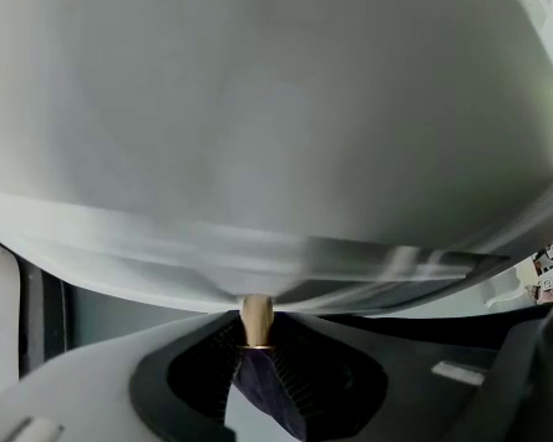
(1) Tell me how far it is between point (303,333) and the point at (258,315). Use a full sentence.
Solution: Going straight from point (303,333) to the point at (258,315) covers 0.029 meters.
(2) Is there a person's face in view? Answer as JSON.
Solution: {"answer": "no"}
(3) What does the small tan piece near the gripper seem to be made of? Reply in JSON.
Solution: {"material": "wood"}
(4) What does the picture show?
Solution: A close-up wrist-camera view of a large, smooth grey surface, with dark gripper fingers and a small tan piece between them at the bottom.
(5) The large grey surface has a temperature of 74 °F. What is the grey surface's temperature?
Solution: The grey surface's temperature is 74 °F.
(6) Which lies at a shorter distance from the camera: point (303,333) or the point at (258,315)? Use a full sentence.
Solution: In the comparison between point (303,333) and the point at (258,315), the closer to the camera is point (303,333).
